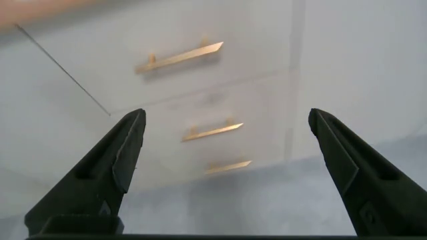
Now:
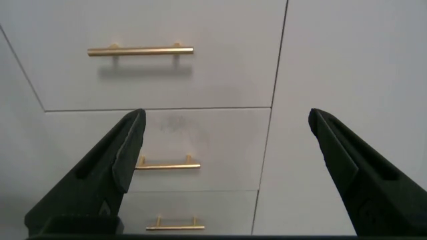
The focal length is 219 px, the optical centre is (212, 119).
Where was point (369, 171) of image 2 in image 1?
on the gripper
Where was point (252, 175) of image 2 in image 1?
[280, 120]
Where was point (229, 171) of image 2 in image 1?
[261, 121]
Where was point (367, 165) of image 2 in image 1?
on the gripper
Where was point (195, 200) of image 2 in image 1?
[237, 146]
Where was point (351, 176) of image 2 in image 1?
on the gripper
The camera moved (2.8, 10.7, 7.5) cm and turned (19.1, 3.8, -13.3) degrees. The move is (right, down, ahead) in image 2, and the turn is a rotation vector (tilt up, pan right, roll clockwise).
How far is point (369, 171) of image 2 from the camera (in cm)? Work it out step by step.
Match in image 1: it moves with the camera, so can't triangulate
Depth ≈ 7.9 cm
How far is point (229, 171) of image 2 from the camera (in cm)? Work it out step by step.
Match in image 1: (261, 121)
Lens distortion: small
Corrected for the turn = (261, 121) rotated by (-19.1, -3.8, 13.3) degrees = (238, 206)
Parallax in y = 206 − 171 = 35 px
Pixels from centre = 206 − 119 = 87 px
Depth = (focal length × move down − pixels from centre × move ahead) / parallax = (219 × 10.7 − 87 × 7.5) / 35 = (2343.3 − 652.5) / 35 = 1690.8 / 35 = 48.3 cm
